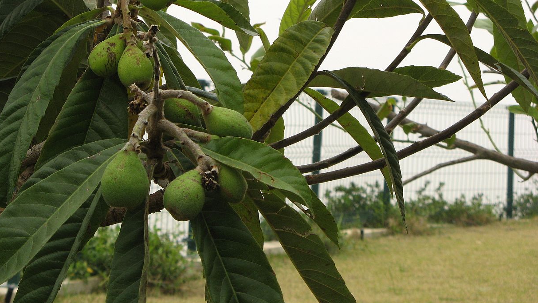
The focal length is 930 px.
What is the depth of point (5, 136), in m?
0.661
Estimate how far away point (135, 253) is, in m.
0.616
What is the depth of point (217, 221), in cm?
62.5
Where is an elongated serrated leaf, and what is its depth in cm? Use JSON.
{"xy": [28, 112], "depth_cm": 65.6}
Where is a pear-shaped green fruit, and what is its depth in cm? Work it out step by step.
Location: (124, 181)
Endpoints: (122, 206), (127, 150)
Apparent size = √((127 - 122)² + (206 - 150)²) = 56 px
True size ≈ 3.5 cm
Depth = focal length × true size / apparent size = 930 × 3.5 / 56 = 58.1 cm
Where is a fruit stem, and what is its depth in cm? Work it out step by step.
Location: (188, 97)
Endpoints: (160, 91), (213, 108)
Apparent size = √((213 - 160)² + (108 - 91)²) = 56 px
True size ≈ 3.7 cm
Depth = focal length × true size / apparent size = 930 × 3.7 / 56 = 61.4 cm
